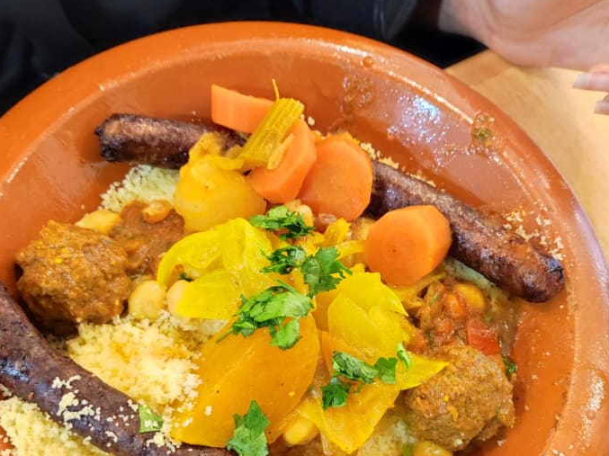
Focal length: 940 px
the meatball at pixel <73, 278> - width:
0.04 meters.
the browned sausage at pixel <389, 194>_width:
0.02 meters.
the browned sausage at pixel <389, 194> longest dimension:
0.19 meters.
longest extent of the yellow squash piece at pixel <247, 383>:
0.06 meters.
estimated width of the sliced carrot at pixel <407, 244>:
0.03 meters.
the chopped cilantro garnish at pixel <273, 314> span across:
0.02 meters.
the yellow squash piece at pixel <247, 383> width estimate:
0.04 meters.
